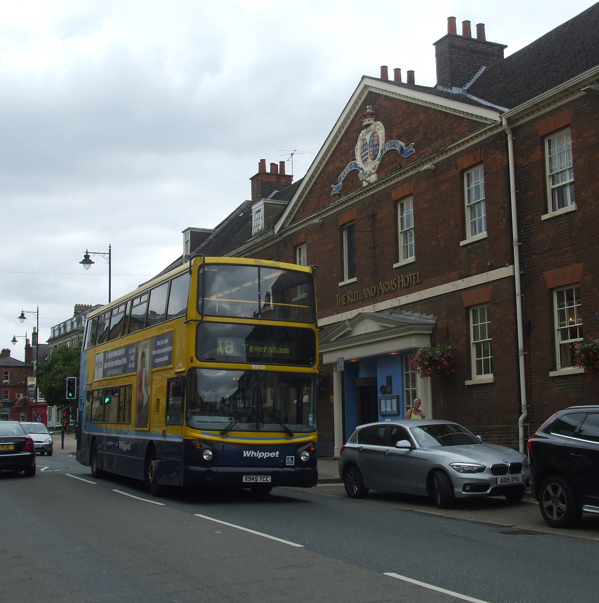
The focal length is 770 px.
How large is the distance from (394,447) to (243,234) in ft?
75.6

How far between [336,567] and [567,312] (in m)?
10.9

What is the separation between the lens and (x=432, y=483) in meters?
13.0

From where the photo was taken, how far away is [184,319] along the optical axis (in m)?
13.6

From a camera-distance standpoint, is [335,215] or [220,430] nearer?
[220,430]

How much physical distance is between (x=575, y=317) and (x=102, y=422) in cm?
1132

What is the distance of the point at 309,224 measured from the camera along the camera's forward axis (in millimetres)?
26844

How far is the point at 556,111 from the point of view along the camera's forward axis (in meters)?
17.1

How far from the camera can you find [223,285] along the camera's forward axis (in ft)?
45.0

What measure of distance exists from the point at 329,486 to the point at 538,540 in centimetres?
905

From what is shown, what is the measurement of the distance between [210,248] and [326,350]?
16293 millimetres

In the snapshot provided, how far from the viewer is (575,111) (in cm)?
1661

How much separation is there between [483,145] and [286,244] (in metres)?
10.9

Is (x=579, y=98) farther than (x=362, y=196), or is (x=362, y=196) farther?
(x=362, y=196)

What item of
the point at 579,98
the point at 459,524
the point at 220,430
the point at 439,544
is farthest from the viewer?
the point at 579,98

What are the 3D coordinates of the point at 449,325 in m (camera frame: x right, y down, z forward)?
(3.85, 0.63, 19.94)

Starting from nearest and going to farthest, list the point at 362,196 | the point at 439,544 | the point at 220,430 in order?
the point at 439,544 → the point at 220,430 → the point at 362,196

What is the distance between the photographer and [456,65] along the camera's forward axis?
74.3ft

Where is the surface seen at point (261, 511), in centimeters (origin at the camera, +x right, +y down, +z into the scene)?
(-61, 339, 1251)

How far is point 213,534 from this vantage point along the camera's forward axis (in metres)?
9.77

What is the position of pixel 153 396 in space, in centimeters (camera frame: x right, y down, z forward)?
(-284, 184, 1502)

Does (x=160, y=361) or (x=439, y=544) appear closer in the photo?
(x=439, y=544)

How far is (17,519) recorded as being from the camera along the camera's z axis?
11.8 meters
